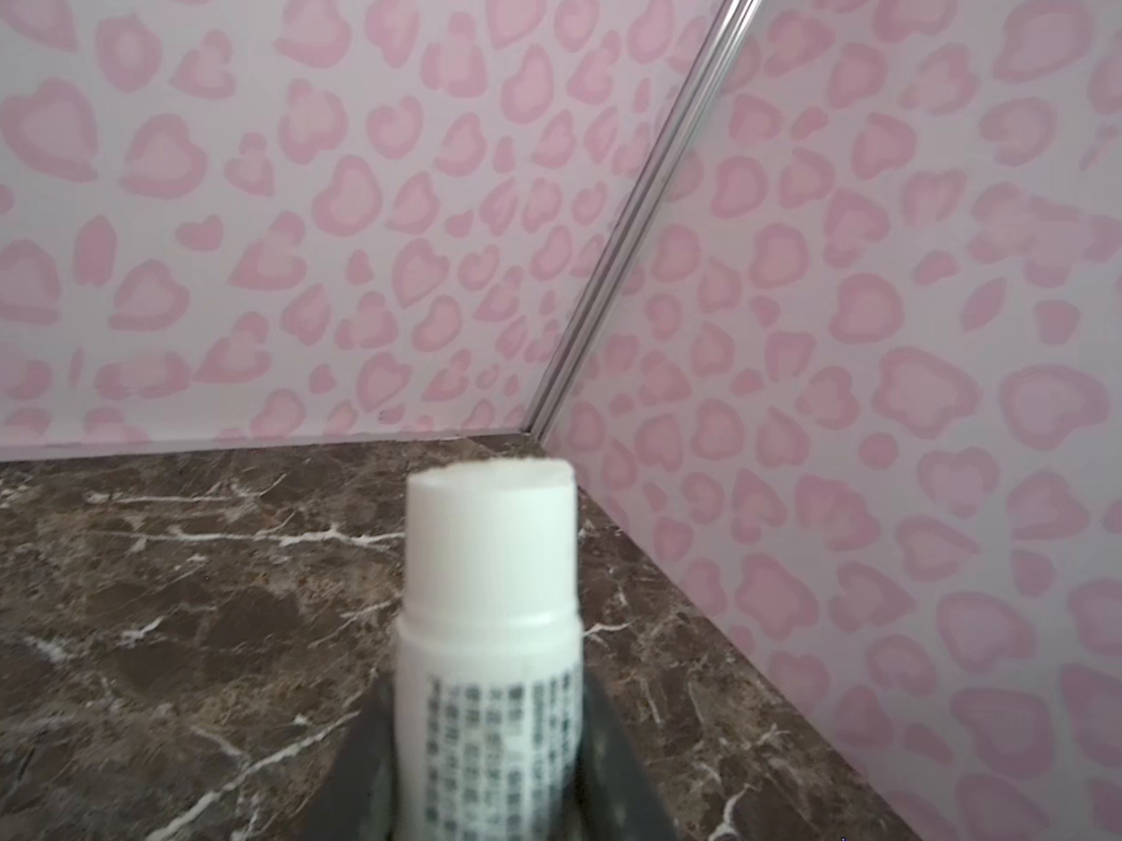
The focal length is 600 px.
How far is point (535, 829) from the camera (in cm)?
6.7
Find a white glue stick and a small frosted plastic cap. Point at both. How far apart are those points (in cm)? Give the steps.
White glue stick: pixel (491, 634), depth ~ 7.1 cm
Small frosted plastic cap: pixel (491, 514), depth ~ 7.3 cm
Offset in the image plane ~ 1.3 cm
Depth offset = 7.3 - 7.1 = 0.2 cm
Straight-line distance = sqrt(offset in the image plane**2 + depth offset**2) = sqrt(1.3**2 + 0.2**2) = 1.3 cm
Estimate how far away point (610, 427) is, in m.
0.85
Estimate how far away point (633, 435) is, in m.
0.83
